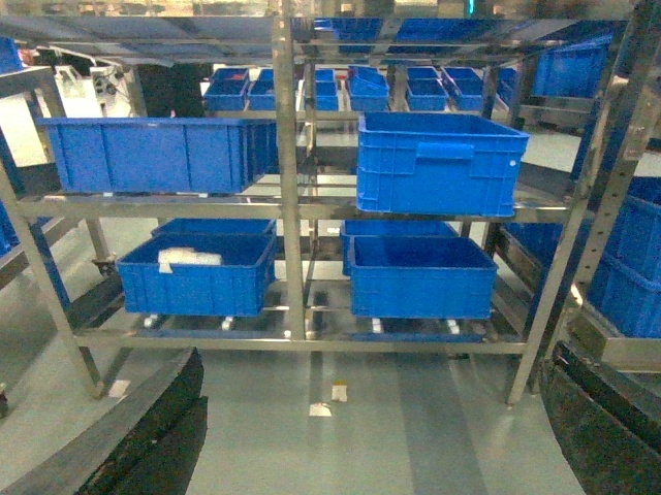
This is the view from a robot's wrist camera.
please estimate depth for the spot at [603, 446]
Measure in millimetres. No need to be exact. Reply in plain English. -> About 83 mm from the camera.
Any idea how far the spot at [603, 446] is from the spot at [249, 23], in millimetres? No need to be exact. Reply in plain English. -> Around 951 mm, point to point.
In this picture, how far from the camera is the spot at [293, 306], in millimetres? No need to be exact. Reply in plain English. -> The camera is 1094 mm from the spot at [293, 306].
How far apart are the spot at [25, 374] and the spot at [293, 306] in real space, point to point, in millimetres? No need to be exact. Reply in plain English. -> Straight line: 1019 mm.
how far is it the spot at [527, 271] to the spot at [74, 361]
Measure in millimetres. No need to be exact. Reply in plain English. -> Around 1498 mm.
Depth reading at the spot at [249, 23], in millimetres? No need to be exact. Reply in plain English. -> Around 846 mm.
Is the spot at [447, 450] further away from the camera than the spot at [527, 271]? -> nope
